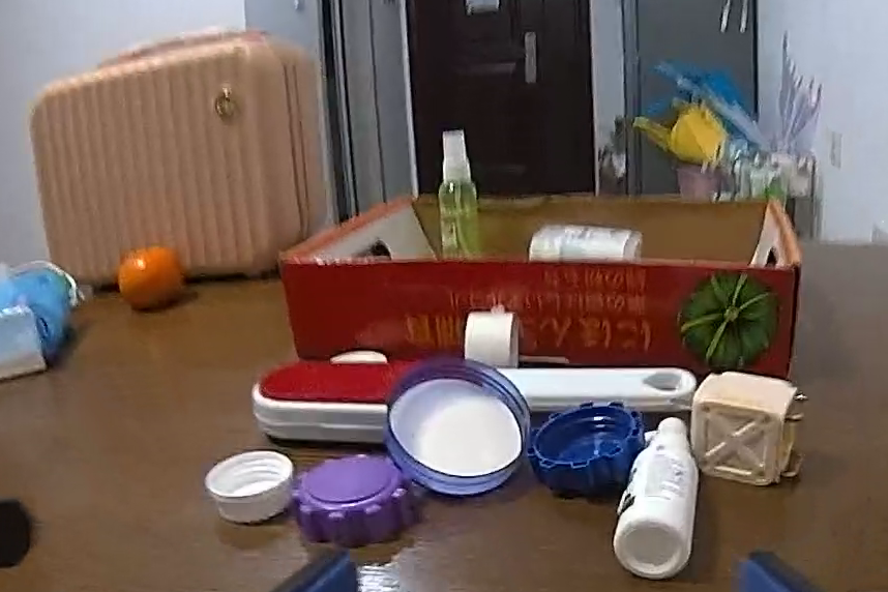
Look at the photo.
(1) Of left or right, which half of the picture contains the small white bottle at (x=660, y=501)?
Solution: right
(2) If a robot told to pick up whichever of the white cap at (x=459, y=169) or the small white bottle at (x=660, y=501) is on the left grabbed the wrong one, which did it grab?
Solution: the small white bottle
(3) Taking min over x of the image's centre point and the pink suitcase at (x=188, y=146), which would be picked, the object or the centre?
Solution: the object
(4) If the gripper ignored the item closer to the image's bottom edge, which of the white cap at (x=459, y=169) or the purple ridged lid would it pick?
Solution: the white cap
